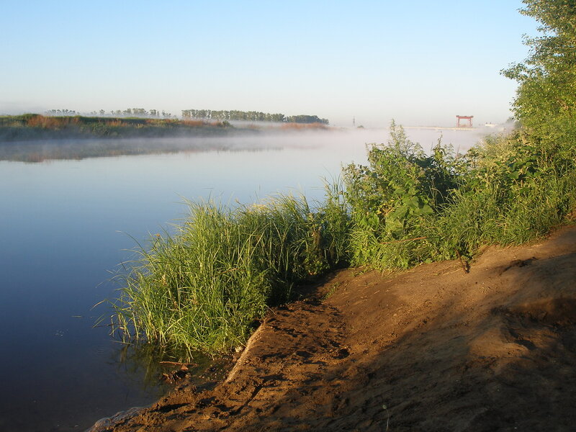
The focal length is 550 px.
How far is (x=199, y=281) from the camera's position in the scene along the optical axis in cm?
639

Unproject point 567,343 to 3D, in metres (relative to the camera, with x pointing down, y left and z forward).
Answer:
(0.85, -1.85, 3.65)

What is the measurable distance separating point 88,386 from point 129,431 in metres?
1.58

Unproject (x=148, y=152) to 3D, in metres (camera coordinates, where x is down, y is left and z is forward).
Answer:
(-3.94, 8.60, 34.06)

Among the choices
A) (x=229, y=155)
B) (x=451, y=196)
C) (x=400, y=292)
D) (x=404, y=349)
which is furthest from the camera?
(x=229, y=155)

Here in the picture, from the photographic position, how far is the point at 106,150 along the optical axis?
34.7m

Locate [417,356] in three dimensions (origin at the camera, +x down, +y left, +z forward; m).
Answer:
(1.07, -0.98, 4.18)

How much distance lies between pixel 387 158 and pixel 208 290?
120 inches

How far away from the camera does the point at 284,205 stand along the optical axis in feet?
26.2

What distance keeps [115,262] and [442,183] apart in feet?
18.6

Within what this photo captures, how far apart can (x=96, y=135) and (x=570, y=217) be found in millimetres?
38635

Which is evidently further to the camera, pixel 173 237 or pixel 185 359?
pixel 173 237

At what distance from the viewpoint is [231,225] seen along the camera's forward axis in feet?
23.4

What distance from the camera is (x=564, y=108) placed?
15938mm

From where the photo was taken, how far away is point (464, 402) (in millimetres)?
3074

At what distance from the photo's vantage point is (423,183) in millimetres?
7402

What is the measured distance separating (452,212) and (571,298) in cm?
248

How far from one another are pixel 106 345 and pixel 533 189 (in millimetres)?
5474

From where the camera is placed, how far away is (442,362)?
382 centimetres

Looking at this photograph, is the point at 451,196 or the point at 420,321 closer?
the point at 420,321

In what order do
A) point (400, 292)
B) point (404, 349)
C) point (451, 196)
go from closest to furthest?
point (404, 349) → point (400, 292) → point (451, 196)

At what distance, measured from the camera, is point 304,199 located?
8156mm

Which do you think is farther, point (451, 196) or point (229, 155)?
point (229, 155)
